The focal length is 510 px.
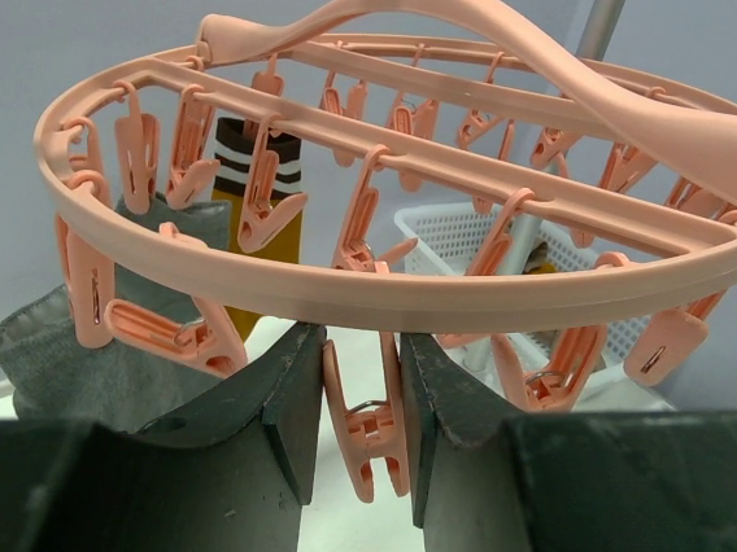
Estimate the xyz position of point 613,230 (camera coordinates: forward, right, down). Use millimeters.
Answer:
(160, 78, -15)

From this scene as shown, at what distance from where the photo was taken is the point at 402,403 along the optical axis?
0.135 meters

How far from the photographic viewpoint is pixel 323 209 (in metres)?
0.636

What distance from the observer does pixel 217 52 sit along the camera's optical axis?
0.265m

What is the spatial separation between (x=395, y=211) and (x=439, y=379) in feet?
2.059

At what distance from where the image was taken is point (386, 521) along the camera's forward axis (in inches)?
17.53

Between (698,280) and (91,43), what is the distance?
432 mm

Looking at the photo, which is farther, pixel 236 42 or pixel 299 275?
pixel 236 42

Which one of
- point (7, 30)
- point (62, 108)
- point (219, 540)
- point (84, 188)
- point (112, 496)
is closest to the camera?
point (112, 496)

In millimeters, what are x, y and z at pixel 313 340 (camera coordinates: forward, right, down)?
(126, -14, 16)

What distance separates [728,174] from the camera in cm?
17.6

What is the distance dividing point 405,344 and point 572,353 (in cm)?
7.3

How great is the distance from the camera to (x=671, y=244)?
0.486ft

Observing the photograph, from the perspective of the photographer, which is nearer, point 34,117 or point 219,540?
point 219,540

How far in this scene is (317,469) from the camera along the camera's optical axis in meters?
0.474

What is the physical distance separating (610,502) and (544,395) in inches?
5.80

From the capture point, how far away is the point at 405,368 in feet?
0.372
